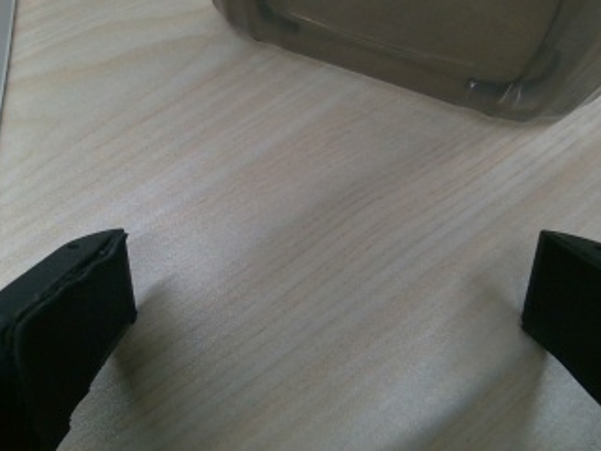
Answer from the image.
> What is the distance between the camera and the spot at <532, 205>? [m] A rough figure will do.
roughly 0.11m
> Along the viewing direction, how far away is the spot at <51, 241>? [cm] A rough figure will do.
roughly 11cm
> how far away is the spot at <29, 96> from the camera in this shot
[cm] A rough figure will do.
roughly 13cm
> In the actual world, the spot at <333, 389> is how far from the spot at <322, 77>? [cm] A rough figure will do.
roughly 9cm
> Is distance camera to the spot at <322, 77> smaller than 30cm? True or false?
true
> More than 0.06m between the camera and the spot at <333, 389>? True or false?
true
